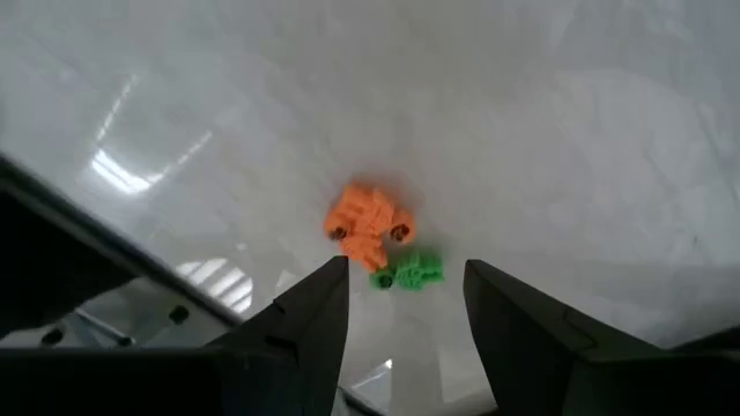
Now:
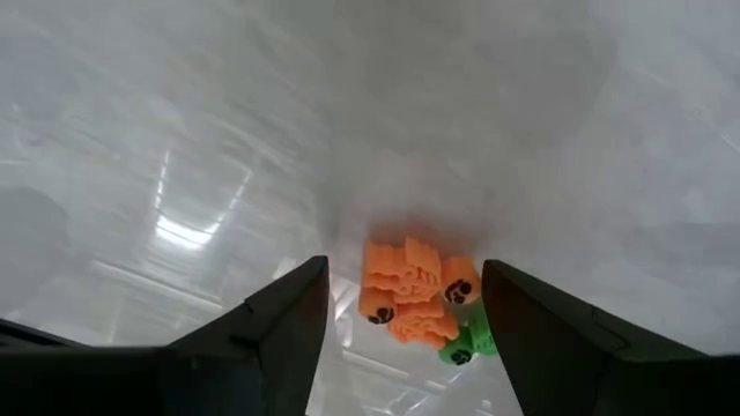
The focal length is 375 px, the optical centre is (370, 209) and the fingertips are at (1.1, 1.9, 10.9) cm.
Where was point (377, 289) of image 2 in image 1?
[345, 215]
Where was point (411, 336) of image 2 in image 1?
[354, 256]
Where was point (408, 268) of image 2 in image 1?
[371, 208]
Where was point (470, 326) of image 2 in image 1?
[397, 260]
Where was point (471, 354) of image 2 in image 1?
[392, 281]
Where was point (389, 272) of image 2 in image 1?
[358, 206]
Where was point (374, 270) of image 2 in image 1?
[348, 202]
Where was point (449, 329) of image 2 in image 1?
[381, 258]
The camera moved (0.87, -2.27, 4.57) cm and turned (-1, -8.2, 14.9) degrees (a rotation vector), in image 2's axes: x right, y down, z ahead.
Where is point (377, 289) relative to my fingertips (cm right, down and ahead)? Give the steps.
Same point in image 1: (345, 215)
Lens distortion: small
Corrected for the turn = (345, 215) rotated by (1, 8.2, -14.9) degrees = (400, 208)
Disparity in y = 208 - 289 = -81 px
Pixels from centre = 208 - 209 = -1 px
Depth = (focal length × move down - pixels from centre × move ahead) / disparity = (375 × (-2.27) - (-1) × 4.57) / (-81) = (-851.25 - (-4.57)) / (-81) = -846.68 / (-81) = 10.5 cm
Right of the camera = (x - centre x) × depth / focal length = (377 - 370) × 10.5 / 375 = 0.2 cm
Down from the camera = (y - centre y) × depth / focal length = (289 - 209) × 10.5 / 375 = 2.2 cm
Offset = (right, down, depth) - fingertips = (0.2, 2.2, 10.5) - (1.1, 1.9, 10.9) = (-0.9, 0.3, -0.4) cm
Between the fingers? yes
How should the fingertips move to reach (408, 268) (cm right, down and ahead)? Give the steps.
Same point in image 1: (371, 208)
Lens distortion: small
Corrected for the turn = (371, 208) rotated by (1, 8.2, -14.9) degrees = (423, 194)
Disparity in y = 194 - 268 = -74 px
Pixels from centre = 194 - 209 = -15 px
Depth = (focal length × move down - pixels from centre × move ahead) / disparity = (375 × (-2.27) - (-15) × 4.57) / (-74) = (-851.25 - (-68.55)) / (-74) = -782.7 / (-74) = 10.6 cm
Right of the camera = (x - centre x) × depth / focal length = (408 - 370) × 10.6 / 375 = 1.1 cm
Down from the camera = (y - centre y) × depth / focal length = (268 - 209) × 10.6 / 375 = 1.7 cm
Offset = (right, down, depth) - fingertips = (1.1, 1.7, 10.6) - (1.1, 1.9, 10.9) = (0.0, -0.2, -0.3) cm
Between the fingers? yes
